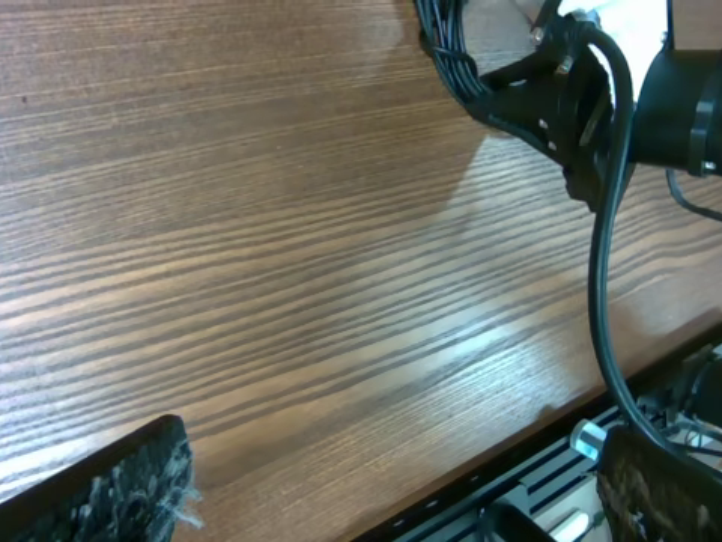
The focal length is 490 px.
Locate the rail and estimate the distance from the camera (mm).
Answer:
(521, 491), 368 mm

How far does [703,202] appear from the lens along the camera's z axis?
43.9 centimetres

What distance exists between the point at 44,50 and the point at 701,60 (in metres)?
0.293

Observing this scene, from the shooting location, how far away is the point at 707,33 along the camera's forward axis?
401mm

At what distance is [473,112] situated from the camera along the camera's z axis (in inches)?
12.03

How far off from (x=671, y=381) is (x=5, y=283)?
48.5 centimetres

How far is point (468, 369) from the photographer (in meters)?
0.352

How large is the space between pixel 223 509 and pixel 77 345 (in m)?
0.127

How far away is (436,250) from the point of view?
0.323 meters

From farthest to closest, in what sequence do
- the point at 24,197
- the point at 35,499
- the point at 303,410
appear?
the point at 303,410 → the point at 24,197 → the point at 35,499

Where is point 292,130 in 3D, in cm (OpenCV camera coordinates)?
(-3.7, -7.7, 27.2)

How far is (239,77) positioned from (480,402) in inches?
10.72

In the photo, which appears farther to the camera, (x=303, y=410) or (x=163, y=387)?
(x=303, y=410)

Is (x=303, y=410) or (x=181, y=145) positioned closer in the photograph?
(x=181, y=145)

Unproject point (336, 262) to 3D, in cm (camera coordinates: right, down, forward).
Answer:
(-1.4, -0.5, 29.5)

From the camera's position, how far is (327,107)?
0.910ft

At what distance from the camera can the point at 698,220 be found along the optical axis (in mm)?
441

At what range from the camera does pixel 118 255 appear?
24.8 centimetres
